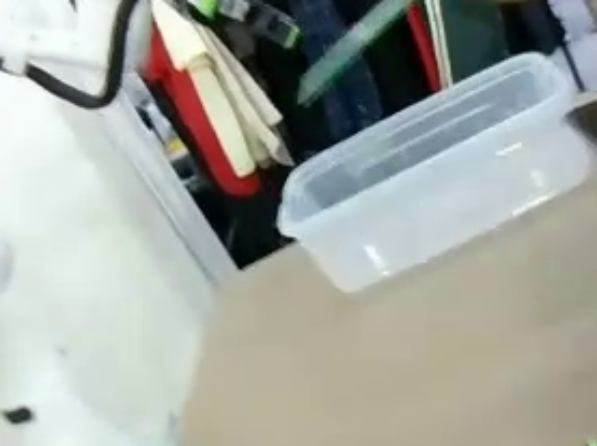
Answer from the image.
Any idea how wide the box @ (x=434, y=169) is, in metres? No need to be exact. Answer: roughly 0.29 metres
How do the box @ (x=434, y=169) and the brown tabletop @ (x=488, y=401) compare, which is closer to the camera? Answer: the brown tabletop
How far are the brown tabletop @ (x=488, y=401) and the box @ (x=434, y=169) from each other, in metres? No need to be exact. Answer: roughly 0.25 metres
